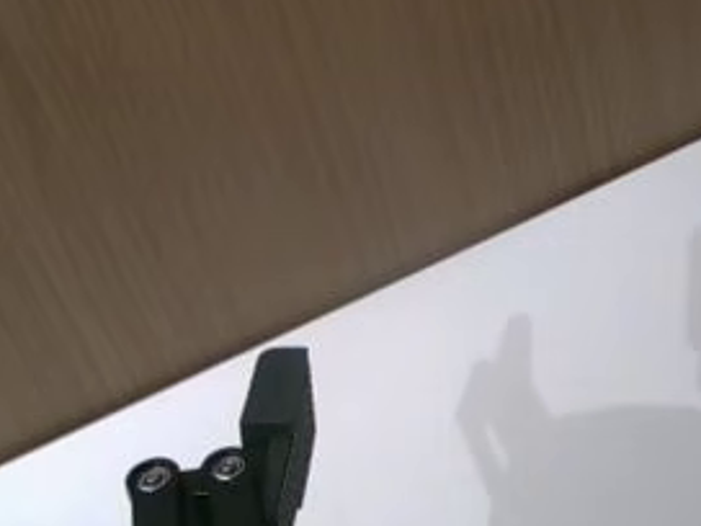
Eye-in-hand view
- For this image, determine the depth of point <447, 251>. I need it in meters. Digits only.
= 0.427
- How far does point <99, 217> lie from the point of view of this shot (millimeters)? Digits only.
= 366
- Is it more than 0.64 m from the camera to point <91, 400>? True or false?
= false
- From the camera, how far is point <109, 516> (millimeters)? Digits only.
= 348
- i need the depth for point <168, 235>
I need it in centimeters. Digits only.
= 37.9
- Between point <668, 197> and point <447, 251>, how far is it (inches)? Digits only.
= 3.8
